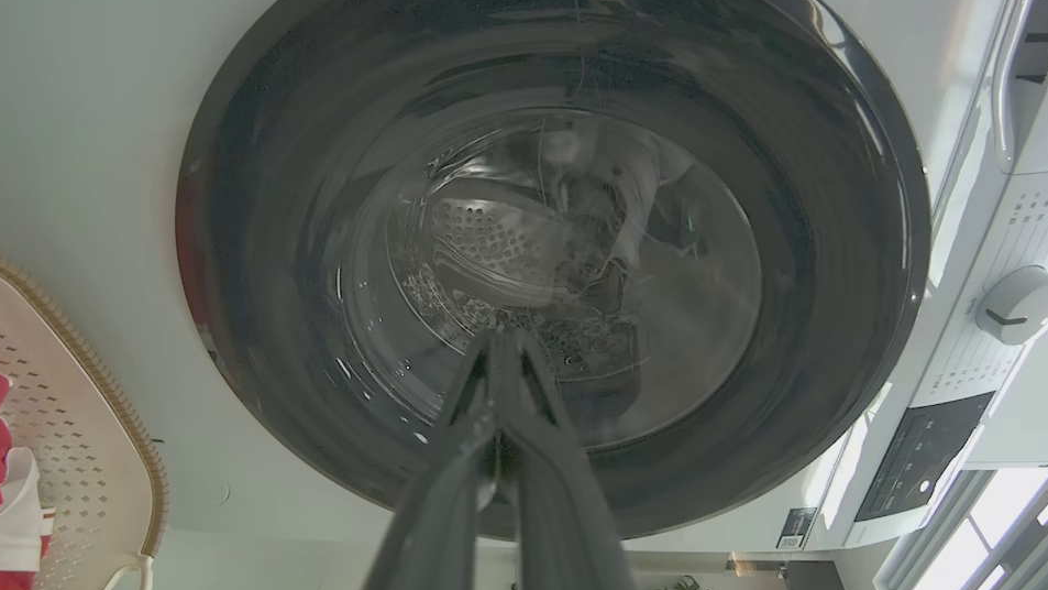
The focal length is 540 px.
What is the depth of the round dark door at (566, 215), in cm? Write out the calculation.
Real size ≈ 43.8 cm
Endpoints: (182, 166), (927, 261)
Size in the image = √((927 − 182)² + (261 − 166)²) = 751 px
Depth = focal length × real size ÷ size in the image = 540 × 43.8 ÷ 751 = 31.5 cm
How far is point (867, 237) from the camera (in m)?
0.298
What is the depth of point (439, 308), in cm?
43.6
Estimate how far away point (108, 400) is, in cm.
40.5
